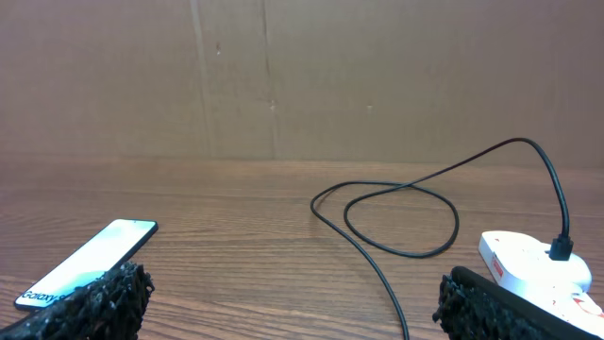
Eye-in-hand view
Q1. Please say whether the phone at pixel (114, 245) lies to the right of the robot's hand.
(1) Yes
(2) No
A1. (2) No

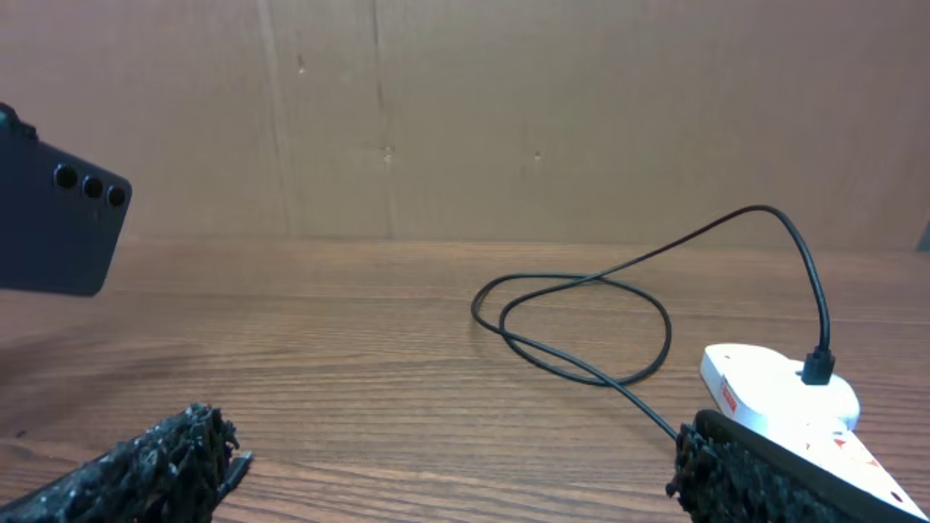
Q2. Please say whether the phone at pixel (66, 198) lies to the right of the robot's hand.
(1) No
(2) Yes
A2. (1) No

